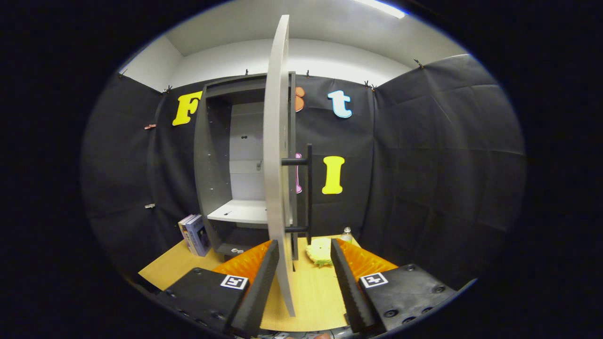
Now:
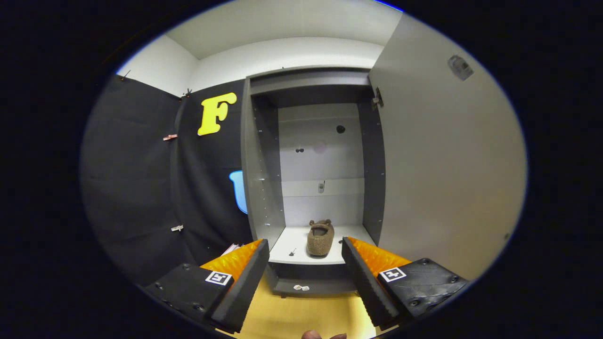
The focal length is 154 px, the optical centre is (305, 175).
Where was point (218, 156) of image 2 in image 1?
[187, 142]
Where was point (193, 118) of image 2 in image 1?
[170, 111]
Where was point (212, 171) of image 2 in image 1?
[181, 155]
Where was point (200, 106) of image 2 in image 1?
[176, 101]
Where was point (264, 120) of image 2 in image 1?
[217, 116]
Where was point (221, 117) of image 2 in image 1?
[192, 111]
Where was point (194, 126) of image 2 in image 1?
[170, 117]
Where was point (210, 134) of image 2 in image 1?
[182, 125]
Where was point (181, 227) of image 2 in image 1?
[153, 205]
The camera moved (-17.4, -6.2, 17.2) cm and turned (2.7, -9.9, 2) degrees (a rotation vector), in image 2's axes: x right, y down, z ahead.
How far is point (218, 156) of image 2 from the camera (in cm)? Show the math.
Match in image 1: (187, 142)
Lens distortion: too large to triangulate
Estimated depth: about 74.3 cm
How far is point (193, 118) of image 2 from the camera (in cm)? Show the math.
Match in image 1: (170, 111)
Lens distortion: too large to triangulate
Estimated depth: about 72.5 cm
